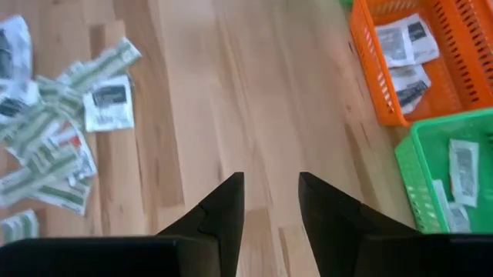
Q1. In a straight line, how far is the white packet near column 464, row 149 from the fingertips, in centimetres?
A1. 24.5

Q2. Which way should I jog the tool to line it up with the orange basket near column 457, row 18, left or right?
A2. right

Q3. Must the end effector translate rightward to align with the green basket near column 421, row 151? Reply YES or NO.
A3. YES

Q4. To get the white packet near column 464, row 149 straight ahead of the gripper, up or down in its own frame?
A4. down

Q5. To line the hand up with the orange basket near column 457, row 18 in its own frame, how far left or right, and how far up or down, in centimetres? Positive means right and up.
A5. 19.8, 8.1

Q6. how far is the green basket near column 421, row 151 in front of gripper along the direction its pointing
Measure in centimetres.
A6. 8.7

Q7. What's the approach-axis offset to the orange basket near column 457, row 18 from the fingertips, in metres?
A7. 0.182

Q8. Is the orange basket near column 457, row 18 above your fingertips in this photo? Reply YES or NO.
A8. YES

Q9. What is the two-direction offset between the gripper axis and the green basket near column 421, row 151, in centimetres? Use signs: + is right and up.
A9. 12.6, -2.3

